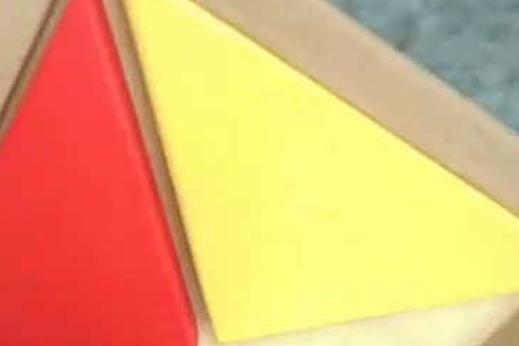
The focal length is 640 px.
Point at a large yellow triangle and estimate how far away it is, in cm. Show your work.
Pixel: (319, 220)
Endpoints: (214, 327), (357, 112)
Size in the image = sqrt((357 - 214)^2 + (327 - 112)^2) = 258 px
Actual size: about 4.5 cm
Distance = focal length * actual size / size in the image = 640 * 4.5 / 258 = 11.2 cm
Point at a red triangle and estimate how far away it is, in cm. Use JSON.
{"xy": [59, 282], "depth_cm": 11.5}
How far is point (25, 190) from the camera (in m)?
0.11
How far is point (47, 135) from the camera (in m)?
0.10
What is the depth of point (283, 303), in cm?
11.5
